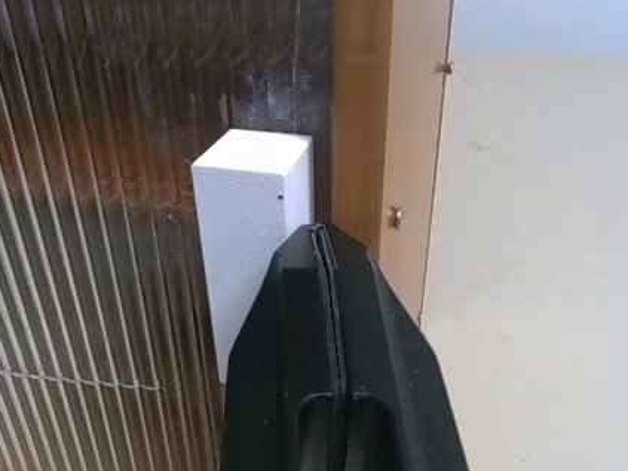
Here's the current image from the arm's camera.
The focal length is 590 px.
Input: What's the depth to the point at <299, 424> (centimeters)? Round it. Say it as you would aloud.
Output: seven centimetres
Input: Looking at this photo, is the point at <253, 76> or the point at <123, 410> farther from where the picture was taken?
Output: the point at <123, 410>
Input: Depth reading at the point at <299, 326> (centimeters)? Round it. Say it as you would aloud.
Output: eight centimetres
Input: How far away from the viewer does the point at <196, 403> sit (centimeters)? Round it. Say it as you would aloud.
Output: fifteen centimetres
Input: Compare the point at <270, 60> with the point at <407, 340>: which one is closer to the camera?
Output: the point at <407, 340>
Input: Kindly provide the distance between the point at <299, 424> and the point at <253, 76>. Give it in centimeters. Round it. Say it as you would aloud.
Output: six centimetres
